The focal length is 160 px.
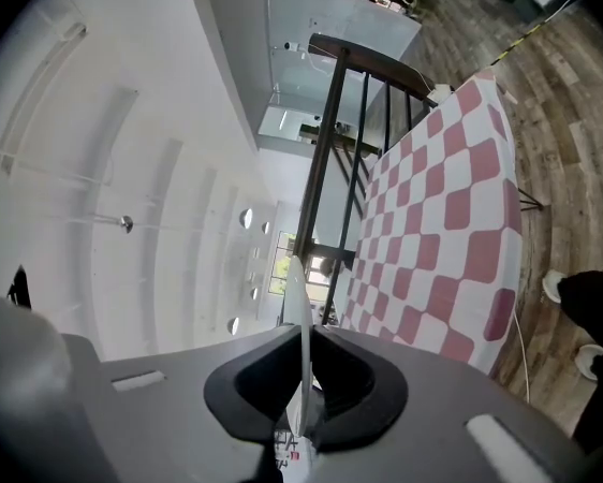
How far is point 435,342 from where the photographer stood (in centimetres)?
22.3

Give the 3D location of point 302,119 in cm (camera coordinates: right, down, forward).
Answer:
(-1.9, -306.0, 352.6)

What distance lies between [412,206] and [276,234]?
5898 mm

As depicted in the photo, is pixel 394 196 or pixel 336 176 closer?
pixel 394 196

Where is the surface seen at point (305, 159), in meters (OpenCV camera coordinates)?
(0.068, -1.782, 3.300)

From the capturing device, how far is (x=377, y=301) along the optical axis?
0.470 m

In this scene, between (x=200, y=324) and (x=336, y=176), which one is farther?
(x=200, y=324)

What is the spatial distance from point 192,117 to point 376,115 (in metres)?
3.283

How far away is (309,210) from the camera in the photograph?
30.59 inches

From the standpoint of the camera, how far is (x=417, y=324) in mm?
282

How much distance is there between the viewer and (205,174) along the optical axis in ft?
11.675

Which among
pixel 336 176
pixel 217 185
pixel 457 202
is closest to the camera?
pixel 457 202

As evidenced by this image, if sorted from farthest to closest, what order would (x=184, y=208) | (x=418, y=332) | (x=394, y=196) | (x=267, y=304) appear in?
(x=267, y=304) → (x=184, y=208) → (x=394, y=196) → (x=418, y=332)

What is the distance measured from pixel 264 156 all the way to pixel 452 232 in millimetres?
3867

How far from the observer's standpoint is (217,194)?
421.4cm

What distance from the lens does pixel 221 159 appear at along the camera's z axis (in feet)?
10.695

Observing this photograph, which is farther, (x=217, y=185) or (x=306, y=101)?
(x=217, y=185)

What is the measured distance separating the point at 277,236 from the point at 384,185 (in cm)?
571.7

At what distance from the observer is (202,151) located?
2.940 meters

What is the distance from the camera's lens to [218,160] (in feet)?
10.876

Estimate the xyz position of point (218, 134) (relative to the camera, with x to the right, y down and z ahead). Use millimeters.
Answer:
(-1431, -1812, 2328)

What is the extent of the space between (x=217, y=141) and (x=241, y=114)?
866 millimetres

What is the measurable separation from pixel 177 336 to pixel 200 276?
1.722 meters
